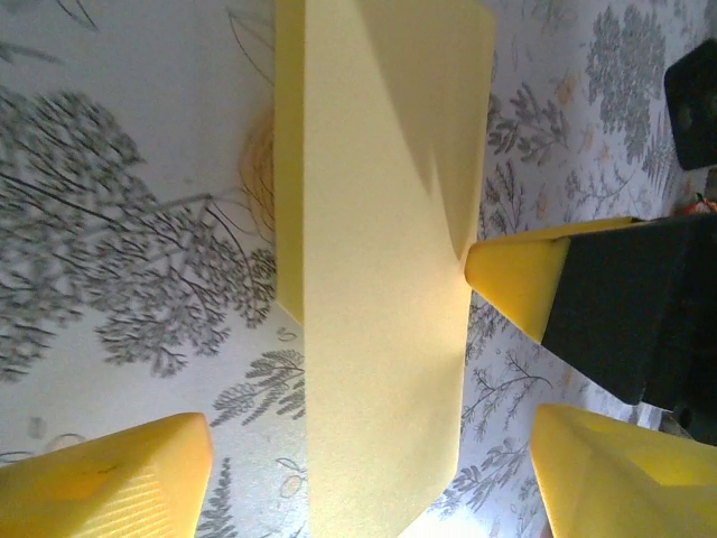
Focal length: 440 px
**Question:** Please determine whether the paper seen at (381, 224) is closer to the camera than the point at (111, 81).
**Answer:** No

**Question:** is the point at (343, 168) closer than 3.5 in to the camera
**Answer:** No

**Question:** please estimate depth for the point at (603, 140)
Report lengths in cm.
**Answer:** It's roughly 28.7 cm from the lens.

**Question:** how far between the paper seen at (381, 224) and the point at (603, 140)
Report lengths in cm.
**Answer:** Looks like 22.8 cm.

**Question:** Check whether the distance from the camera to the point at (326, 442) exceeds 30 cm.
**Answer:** No

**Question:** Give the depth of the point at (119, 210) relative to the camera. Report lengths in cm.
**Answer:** That's 9.9 cm.

